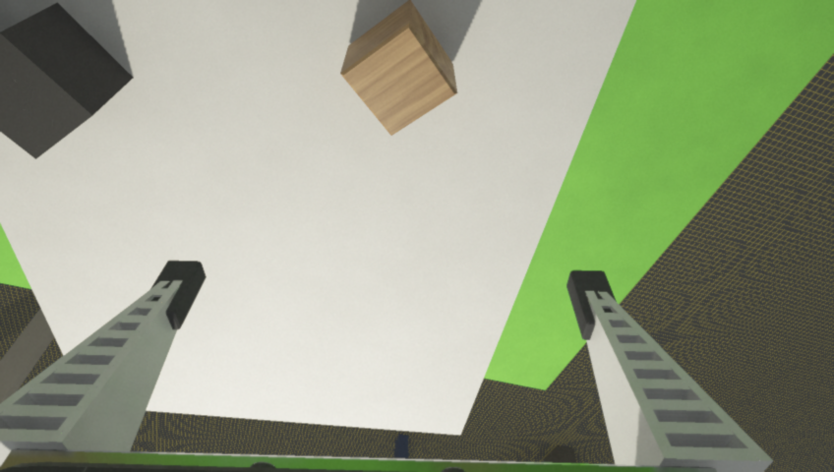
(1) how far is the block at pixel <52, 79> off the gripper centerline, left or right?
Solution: Left: 5.9 inches.
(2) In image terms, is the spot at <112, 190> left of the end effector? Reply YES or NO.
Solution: YES.
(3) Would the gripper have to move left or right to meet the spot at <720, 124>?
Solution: Right.
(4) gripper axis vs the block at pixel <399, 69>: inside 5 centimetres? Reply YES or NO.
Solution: YES.
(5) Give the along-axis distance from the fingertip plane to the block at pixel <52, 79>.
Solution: 3.8 inches.
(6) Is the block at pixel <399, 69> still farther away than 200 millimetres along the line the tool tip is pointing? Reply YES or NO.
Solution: NO.
